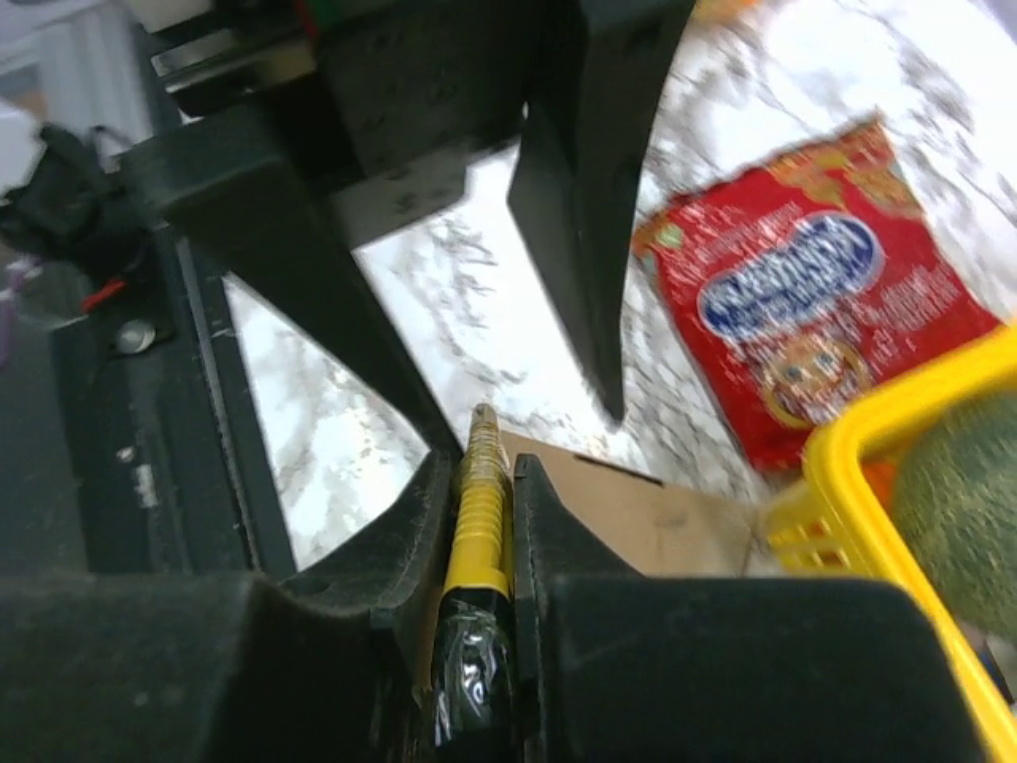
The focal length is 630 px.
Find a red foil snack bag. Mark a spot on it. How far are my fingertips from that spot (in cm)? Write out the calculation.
Where the fingertips would meet: at (487, 467), depth ≈ 14.9 cm
Red foil snack bag: at (811, 290), depth ≈ 43.5 cm
Ahead = object depth - fingertip depth = 43.5 - 14.9 = 28.6 cm
Right of the fingertips ≈ 21.5 cm
Down from the fingertips ≈ -8.6 cm
Distance = √(ahead² + right² + down²) = √(28.6² + 21.5² + (-8.6)²) = 36.8 cm
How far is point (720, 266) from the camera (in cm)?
46.0
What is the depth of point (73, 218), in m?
0.464
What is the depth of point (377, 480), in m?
0.487
